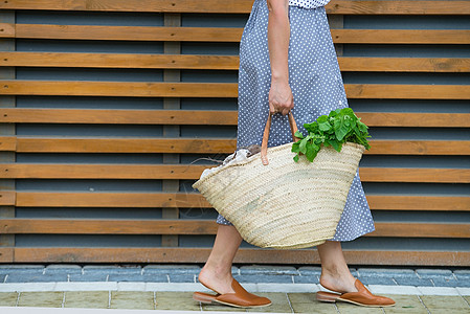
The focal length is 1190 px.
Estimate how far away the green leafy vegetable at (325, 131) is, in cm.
525.5
